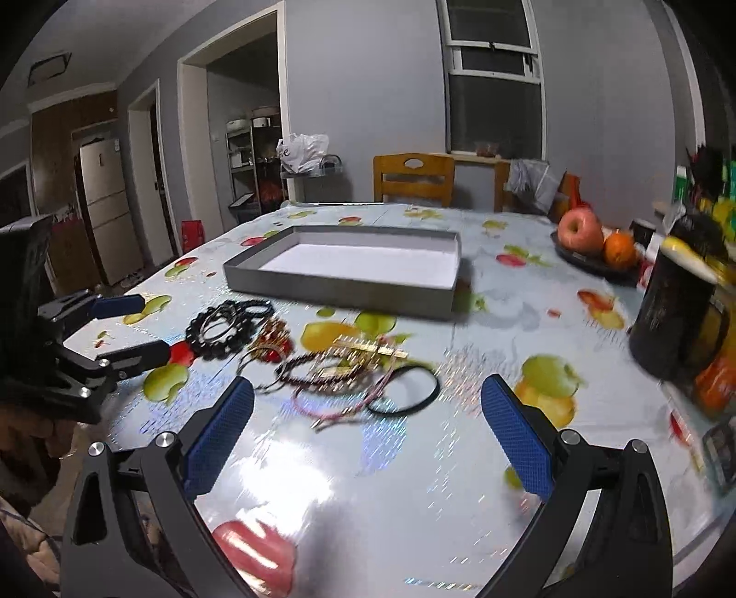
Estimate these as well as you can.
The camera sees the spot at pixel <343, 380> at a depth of 20 cm.
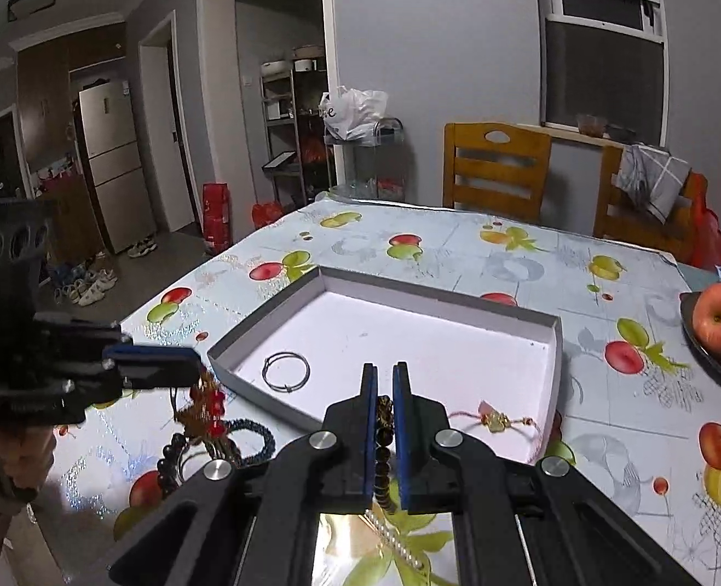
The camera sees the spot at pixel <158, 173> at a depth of 277 cm.
